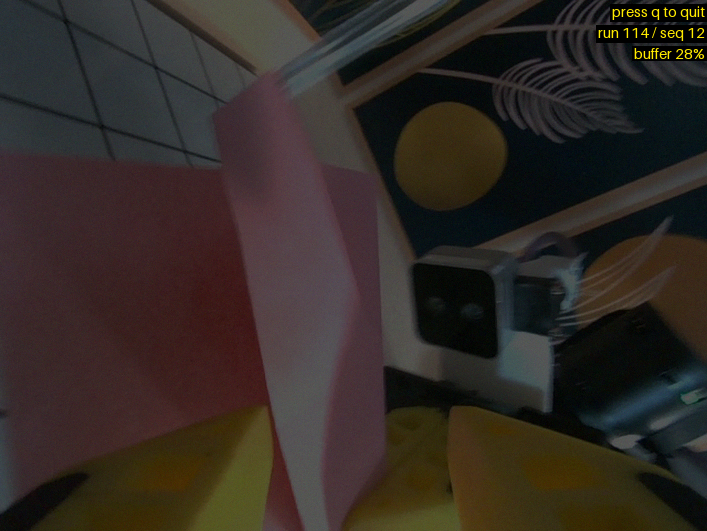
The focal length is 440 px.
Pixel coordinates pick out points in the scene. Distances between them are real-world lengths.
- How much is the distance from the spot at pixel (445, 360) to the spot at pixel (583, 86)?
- ~62.7 cm
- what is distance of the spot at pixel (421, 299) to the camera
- ~20.2 cm
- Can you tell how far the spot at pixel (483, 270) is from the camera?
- ~17.6 cm
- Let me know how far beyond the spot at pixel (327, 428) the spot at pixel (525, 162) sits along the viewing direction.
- ~56.8 cm
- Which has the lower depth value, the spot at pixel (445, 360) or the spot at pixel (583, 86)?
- the spot at pixel (445, 360)
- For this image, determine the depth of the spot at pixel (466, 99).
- ~71.4 cm
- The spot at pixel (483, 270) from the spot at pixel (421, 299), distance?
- ~3.6 cm
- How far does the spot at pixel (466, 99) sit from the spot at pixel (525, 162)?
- ~14.2 cm
